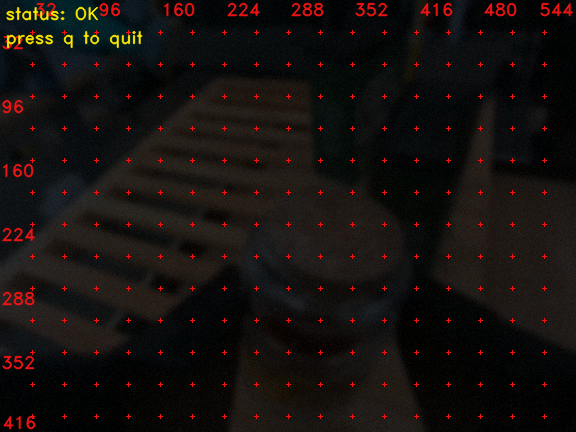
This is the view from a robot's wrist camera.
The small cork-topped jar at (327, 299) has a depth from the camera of 0.083 m.
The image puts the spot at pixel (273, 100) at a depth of 0.341 m.
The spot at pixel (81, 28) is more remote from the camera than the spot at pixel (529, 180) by 0.470 m.
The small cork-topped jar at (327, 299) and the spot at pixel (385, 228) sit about 0.022 m from each other.
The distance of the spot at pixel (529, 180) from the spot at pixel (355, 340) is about 0.493 m.
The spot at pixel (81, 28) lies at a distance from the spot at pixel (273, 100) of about 0.879 m.
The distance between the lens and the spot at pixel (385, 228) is 0.092 m.
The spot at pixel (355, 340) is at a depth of 0.088 m.
